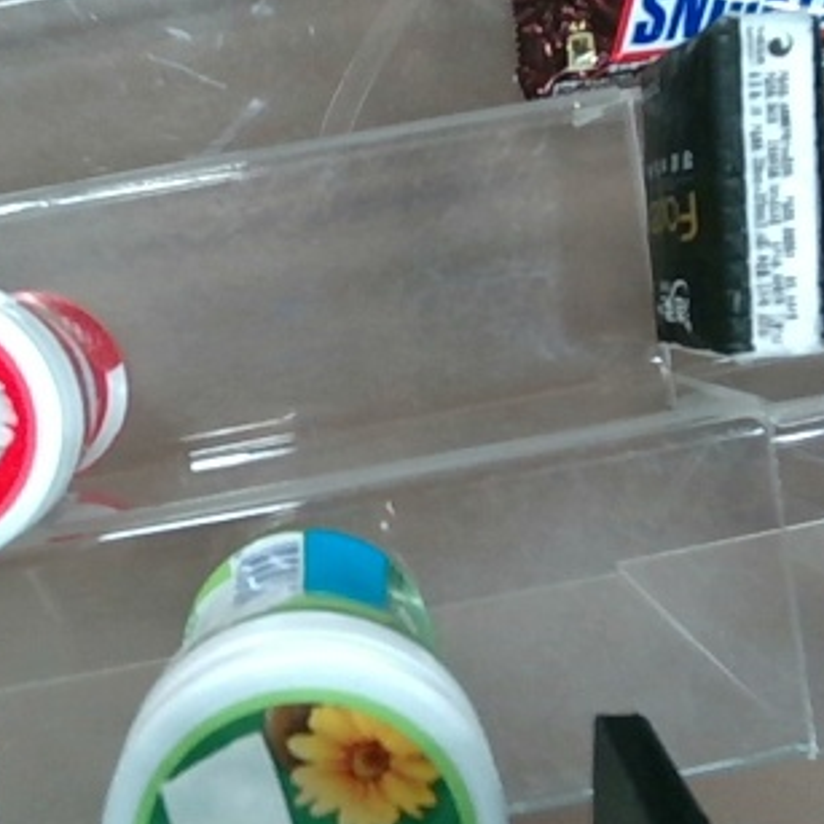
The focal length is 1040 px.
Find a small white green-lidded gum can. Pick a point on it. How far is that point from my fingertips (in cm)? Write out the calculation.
Where the fingertips would meet: at (296, 730), depth ~ 15.5 cm
Small white green-lidded gum can: at (304, 817), depth ~ 13.3 cm
Ahead = object depth - fingertip depth = 13.3 - 15.5 = -2.2 cm
Right of the fingertips ~ 0.2 cm
Down from the fingertips ~ 0.4 cm
Distance = sqrt(ahead**2 + right**2 + down**2) = sqrt((-2.2)**2 + 0.2**2 + 0.4**2) = 2.2 cm
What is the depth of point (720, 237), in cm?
22.6
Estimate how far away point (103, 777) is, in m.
0.21
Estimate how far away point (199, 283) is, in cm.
27.6
